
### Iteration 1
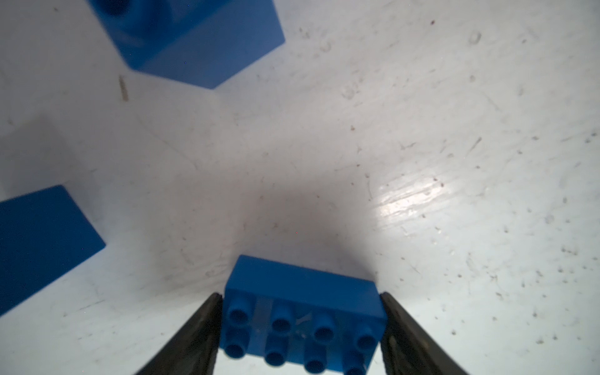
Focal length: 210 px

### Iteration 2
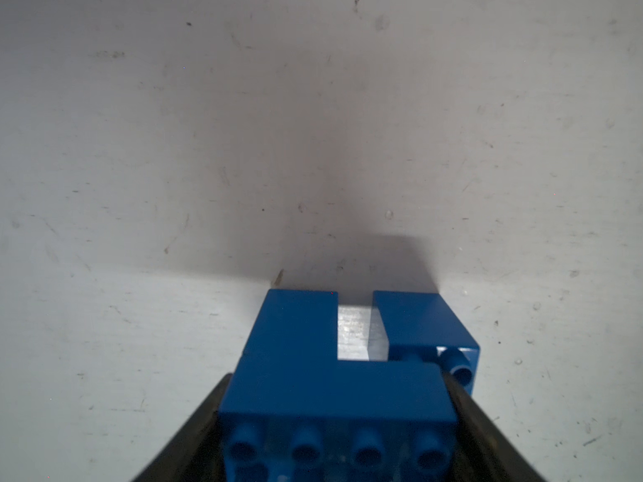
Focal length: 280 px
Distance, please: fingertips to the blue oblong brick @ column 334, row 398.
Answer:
28 millimeters

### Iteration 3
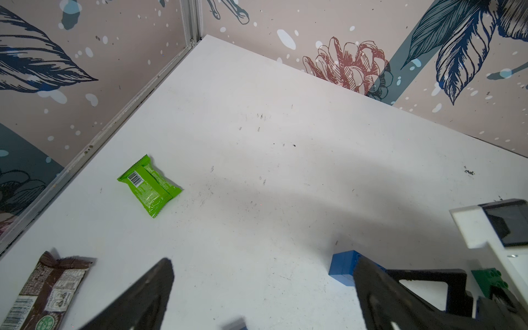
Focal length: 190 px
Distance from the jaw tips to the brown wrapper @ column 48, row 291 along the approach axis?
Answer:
63 millimeters

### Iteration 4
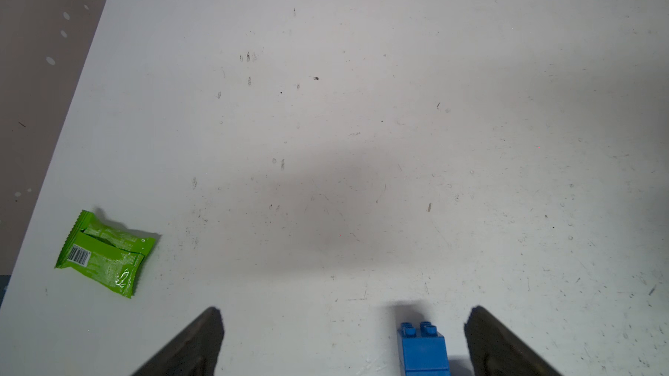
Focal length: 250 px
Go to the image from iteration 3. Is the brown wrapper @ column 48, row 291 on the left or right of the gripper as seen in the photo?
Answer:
Left
